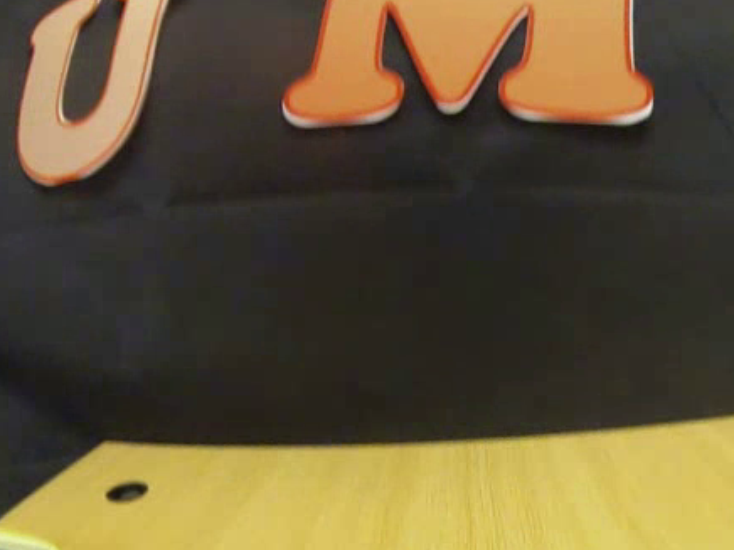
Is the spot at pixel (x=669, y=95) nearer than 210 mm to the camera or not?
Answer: no
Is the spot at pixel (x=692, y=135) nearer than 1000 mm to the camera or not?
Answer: yes
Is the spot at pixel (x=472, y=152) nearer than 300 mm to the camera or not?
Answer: no
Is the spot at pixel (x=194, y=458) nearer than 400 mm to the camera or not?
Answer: no
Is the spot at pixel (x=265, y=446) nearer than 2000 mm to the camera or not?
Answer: yes
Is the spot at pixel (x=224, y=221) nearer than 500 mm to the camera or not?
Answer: no
